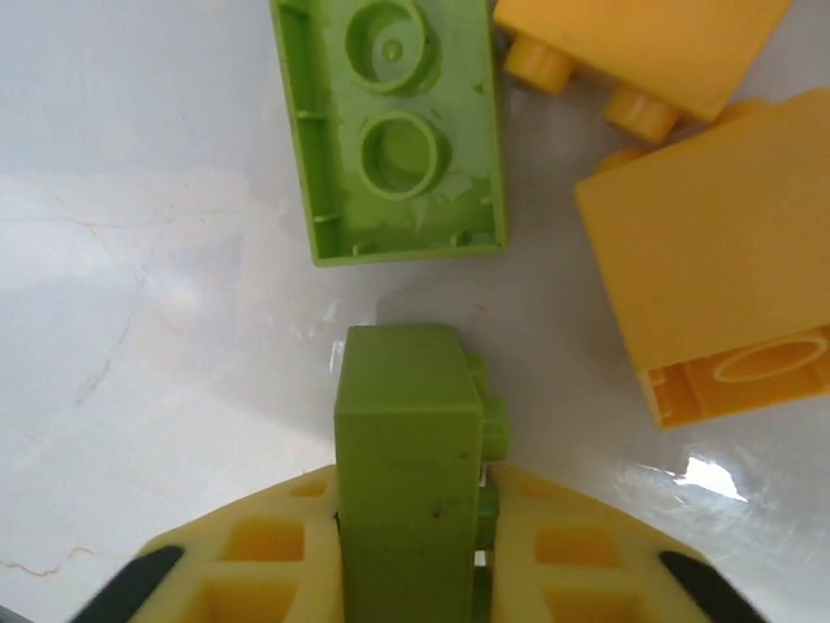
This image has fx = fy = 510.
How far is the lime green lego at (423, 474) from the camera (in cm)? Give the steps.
True span ≈ 1.9 cm
Edges: (339, 474), (480, 474)
Span in pixels = 480 − 339 = 141 px
Depth = focal length × true span / span in pixels = 510 × 1.9 / 141 = 6.9 cm
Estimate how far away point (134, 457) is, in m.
0.128
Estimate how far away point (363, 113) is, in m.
0.080
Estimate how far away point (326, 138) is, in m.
0.082
